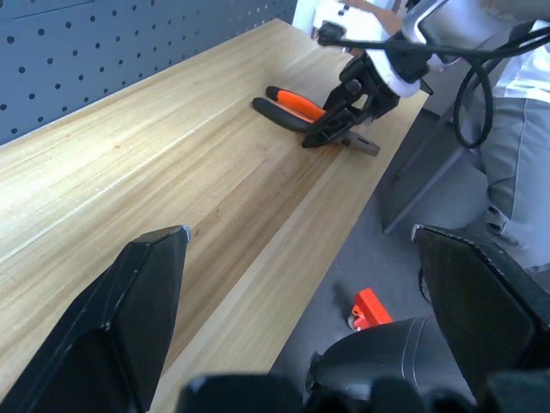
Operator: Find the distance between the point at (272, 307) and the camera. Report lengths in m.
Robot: 0.254 metres
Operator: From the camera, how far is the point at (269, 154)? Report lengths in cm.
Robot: 35.8 centimetres
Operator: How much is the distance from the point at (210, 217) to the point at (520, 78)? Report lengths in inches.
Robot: 35.4 inches
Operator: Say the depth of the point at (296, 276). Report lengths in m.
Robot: 0.274 metres
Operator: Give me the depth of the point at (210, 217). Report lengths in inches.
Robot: 11.5 inches
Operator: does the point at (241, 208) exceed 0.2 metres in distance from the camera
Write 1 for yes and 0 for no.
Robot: 1
